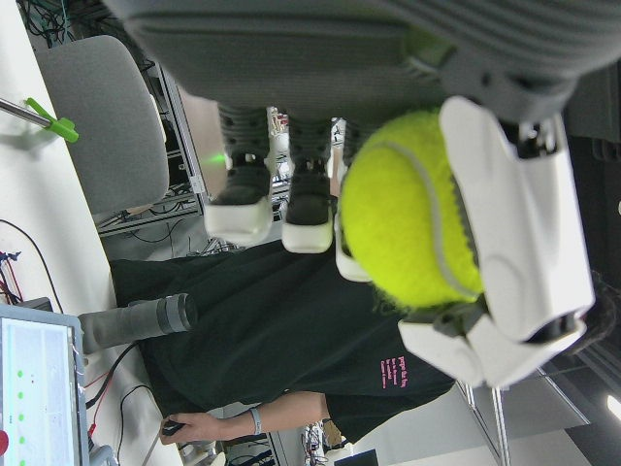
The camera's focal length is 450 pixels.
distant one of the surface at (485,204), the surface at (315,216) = surface at (315,216)
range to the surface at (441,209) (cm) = 12.8
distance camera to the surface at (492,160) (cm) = 8.1
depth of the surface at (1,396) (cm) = 56.8
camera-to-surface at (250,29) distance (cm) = 8.1
